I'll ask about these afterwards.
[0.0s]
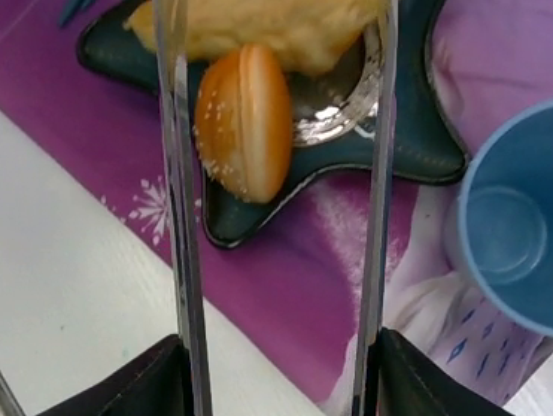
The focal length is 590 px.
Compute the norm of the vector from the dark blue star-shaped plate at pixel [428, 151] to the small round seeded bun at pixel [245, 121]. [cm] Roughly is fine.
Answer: 10 cm
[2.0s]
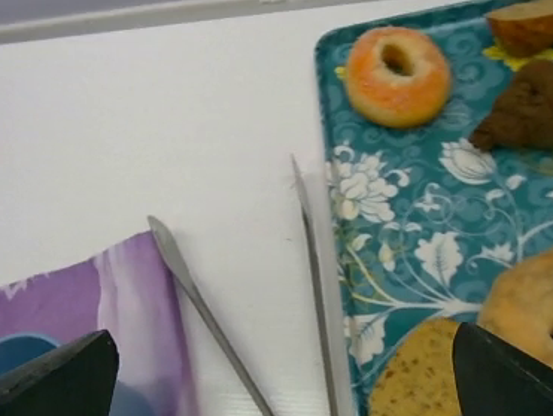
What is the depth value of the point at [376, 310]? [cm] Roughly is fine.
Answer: 43 cm
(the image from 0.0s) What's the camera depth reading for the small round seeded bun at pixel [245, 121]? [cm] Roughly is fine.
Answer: 27 cm
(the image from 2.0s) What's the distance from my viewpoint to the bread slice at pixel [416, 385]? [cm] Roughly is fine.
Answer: 38 cm
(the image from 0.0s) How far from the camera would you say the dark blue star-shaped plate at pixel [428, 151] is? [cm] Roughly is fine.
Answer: 31 cm
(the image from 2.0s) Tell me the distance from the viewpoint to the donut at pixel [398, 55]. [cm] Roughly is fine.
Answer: 49 cm
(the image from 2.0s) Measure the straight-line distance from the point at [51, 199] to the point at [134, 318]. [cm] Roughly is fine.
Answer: 16 cm
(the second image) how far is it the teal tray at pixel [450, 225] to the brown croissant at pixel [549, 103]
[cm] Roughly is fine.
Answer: 11 cm
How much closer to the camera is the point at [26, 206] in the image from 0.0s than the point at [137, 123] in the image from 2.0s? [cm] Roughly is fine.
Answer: 20 cm
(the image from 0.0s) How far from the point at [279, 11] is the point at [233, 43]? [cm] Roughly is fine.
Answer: 3 cm
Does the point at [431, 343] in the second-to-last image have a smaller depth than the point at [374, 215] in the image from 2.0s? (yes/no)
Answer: yes
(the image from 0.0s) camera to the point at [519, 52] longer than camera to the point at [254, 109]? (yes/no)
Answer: yes
